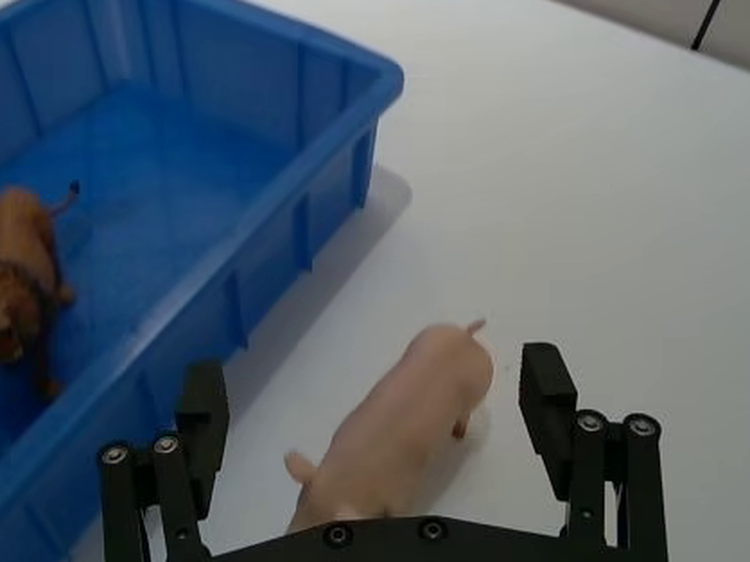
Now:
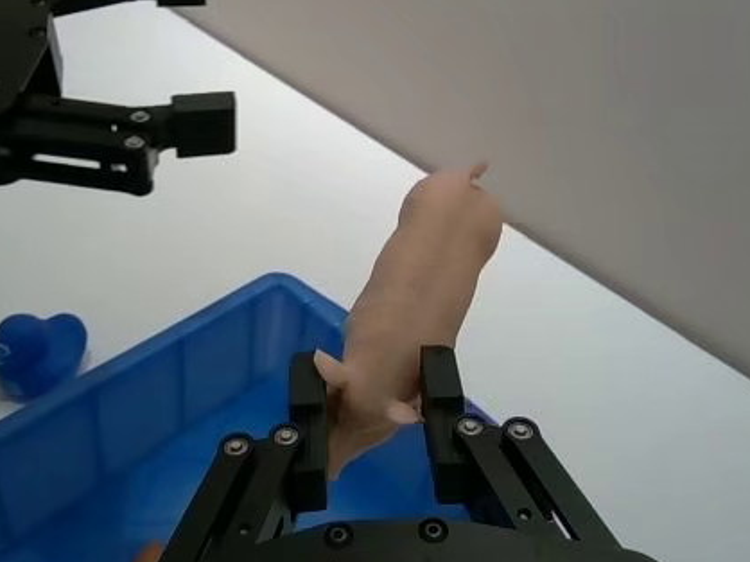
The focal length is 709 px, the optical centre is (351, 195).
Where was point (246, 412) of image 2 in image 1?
[107, 113]
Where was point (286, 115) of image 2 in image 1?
out of view
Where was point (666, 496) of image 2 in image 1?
[531, 114]
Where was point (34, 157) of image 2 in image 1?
moved
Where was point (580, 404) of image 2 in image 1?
[445, 60]
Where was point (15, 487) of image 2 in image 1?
out of view
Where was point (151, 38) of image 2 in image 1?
out of view
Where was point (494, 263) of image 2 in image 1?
out of view
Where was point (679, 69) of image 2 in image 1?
out of view
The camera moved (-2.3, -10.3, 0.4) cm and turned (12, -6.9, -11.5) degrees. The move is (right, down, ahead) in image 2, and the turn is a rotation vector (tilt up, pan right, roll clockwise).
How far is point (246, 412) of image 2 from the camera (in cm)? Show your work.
Same point in image 1: (107, 113)
Lens distortion: small
With the camera's turn undone = (107, 113) rotated by (-12, 6.9, 11.5) degrees = (206, 225)
Shift in y = 225 - 412 = -187 px
Pixels from centre = 225 - 195 = 30 px
Depth = (focal length * move down - pixels from centre * move ahead) / shift = (709 * (-10.3) - 30 * 0.4) / (-187) = (-7302.7 - 12) / (-187) = -7314.7 / (-187) = 39.1 cm
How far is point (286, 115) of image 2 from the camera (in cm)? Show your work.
Same point in image 1: out of view, so can't triangulate
Estimated depth: about 67.3 cm
